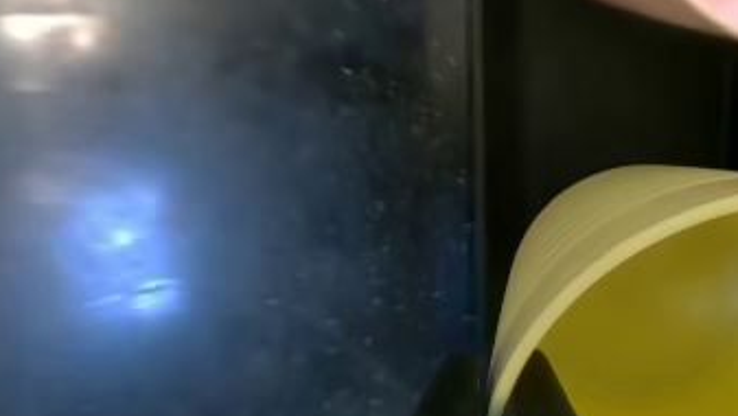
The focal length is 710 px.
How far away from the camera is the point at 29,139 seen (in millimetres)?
181

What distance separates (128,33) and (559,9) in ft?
0.35

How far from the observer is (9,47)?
176 mm

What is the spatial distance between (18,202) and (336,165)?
77 mm

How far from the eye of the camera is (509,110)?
186 millimetres

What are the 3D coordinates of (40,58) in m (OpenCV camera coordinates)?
(-0.077, -0.036, 0.177)

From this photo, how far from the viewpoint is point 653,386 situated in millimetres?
158

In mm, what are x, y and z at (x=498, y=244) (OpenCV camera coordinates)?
(36, 10, 192)

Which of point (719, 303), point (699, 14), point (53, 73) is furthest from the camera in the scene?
point (53, 73)

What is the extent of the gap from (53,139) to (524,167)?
0.12 m

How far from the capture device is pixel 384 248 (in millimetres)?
192

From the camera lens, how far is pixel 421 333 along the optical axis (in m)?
0.20

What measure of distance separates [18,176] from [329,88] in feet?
0.26

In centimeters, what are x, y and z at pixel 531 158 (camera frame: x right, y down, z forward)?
(4.4, -1.3, 18.9)

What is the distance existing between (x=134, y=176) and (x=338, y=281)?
5.8 centimetres

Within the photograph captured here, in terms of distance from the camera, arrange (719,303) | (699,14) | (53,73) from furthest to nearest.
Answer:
1. (53,73)
2. (719,303)
3. (699,14)

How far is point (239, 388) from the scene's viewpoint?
19.7 cm

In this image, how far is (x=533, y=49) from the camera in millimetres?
183

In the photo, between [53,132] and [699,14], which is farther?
[53,132]

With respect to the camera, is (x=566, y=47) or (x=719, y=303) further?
(x=566, y=47)

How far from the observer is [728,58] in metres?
0.18

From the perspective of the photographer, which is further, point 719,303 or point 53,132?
point 53,132

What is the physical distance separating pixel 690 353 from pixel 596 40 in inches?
3.31
